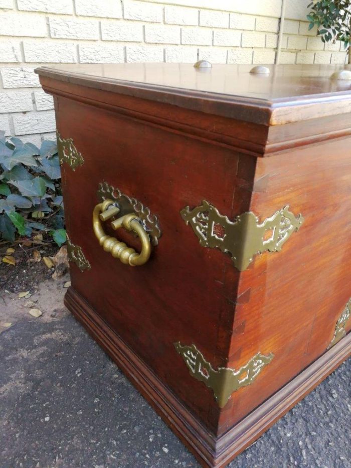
Of the chest side panel at (x=179, y=253) and the dry leaf on ground at (x=60, y=263), the one sitting further away is the dry leaf on ground.
Lengthwise, the dry leaf on ground at (x=60, y=263) comes in at around 91 millimeters.
In the real world, the longest dimension of the chest side panel at (x=179, y=253) is about 530 millimeters.
